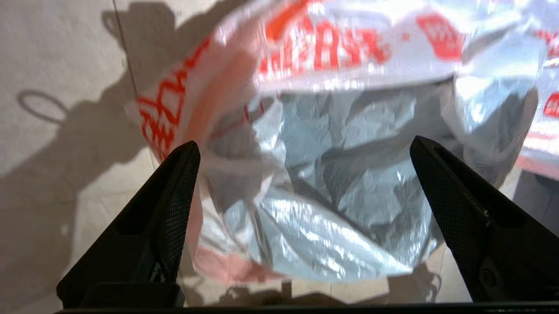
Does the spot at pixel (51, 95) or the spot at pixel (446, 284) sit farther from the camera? The spot at pixel (446, 284)
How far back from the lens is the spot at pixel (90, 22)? About 35.6 centimeters
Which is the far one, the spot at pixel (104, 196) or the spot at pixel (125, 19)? The spot at pixel (104, 196)
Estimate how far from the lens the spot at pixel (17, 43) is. About 34.2 centimeters
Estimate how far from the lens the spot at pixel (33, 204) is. About 41.4 centimeters
